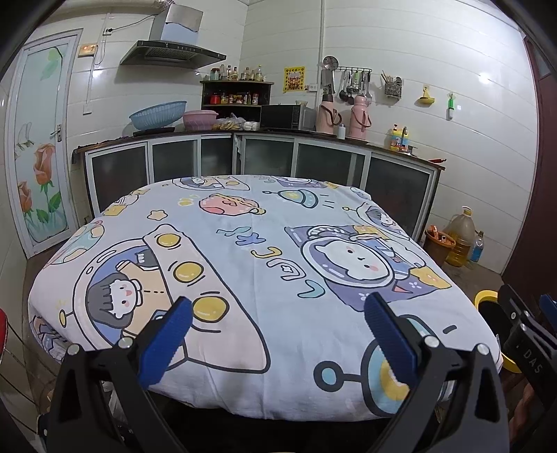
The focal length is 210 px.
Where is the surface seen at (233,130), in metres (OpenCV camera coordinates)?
(-0.446, -1.057, 1.891)

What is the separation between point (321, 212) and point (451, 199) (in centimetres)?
171.0

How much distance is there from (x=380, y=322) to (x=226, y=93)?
2.736 metres

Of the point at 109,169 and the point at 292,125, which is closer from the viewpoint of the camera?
the point at 109,169

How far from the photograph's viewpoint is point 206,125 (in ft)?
5.668

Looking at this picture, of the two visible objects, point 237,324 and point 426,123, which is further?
point 426,123

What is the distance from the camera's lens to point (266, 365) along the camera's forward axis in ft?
0.581

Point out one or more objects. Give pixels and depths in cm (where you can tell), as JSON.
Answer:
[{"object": "pink basin", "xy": [200, 119], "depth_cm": 165.7}, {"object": "rose-painted glass door", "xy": [38, 150]}, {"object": "blue mesh basin", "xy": [158, 113]}, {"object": "pale cartoon-astronaut printed cloth", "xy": [265, 265], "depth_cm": 32.9}]

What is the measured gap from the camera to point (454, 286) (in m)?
0.302

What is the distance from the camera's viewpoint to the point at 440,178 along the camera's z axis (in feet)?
4.757

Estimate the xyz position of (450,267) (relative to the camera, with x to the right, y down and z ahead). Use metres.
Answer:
(1.432, 0.252, 1.346)

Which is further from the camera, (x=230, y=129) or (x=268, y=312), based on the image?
(x=230, y=129)

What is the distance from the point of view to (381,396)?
0.151m

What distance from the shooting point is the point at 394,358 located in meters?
0.072

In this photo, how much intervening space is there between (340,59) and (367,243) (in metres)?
2.103

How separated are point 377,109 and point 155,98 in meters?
2.140

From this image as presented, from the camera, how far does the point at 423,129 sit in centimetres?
138.1

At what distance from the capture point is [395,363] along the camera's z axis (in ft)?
0.231
